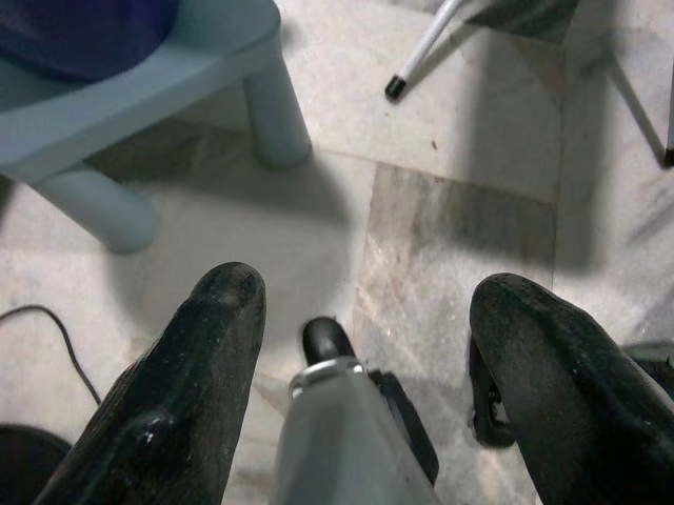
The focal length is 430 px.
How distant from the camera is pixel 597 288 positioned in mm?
686

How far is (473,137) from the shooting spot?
707 millimetres

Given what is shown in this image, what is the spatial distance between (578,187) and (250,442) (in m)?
0.67

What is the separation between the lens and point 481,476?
0.62 meters

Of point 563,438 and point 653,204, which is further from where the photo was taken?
point 653,204

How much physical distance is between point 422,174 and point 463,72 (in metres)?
0.20

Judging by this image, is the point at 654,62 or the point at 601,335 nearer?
the point at 601,335

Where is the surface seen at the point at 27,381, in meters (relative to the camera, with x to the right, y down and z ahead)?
(-0.455, 0.191, 0.607)

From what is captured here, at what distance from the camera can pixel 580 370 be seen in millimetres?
63

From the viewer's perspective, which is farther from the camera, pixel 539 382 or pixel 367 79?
pixel 367 79

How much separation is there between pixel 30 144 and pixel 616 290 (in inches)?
31.28

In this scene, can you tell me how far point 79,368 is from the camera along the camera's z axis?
0.61 metres

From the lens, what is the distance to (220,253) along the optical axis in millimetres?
650

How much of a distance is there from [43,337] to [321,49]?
0.62m

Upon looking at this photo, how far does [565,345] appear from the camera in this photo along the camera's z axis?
0.07 m

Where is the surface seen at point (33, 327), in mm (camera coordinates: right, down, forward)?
(-456, 115, 619)

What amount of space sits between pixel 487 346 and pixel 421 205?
0.60 metres

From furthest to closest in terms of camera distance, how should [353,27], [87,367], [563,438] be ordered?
1. [353,27]
2. [87,367]
3. [563,438]

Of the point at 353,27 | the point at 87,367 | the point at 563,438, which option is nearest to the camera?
the point at 563,438

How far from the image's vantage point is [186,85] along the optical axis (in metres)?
0.39

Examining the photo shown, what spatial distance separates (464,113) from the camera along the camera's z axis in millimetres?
714

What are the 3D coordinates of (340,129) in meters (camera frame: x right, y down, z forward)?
(-0.004, -0.195, 0.694)

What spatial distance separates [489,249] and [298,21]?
19.63 inches
